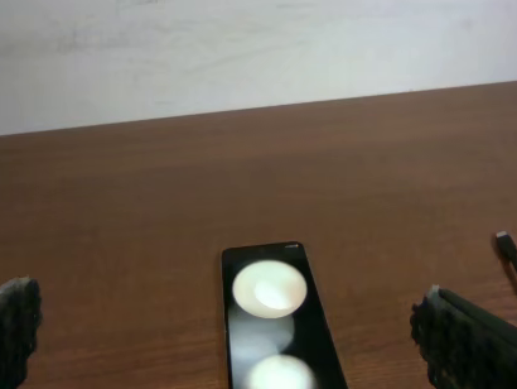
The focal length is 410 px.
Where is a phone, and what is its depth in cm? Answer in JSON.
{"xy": [281, 351], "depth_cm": 27.2}
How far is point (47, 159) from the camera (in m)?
0.547
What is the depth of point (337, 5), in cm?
57.4
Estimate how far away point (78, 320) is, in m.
0.313
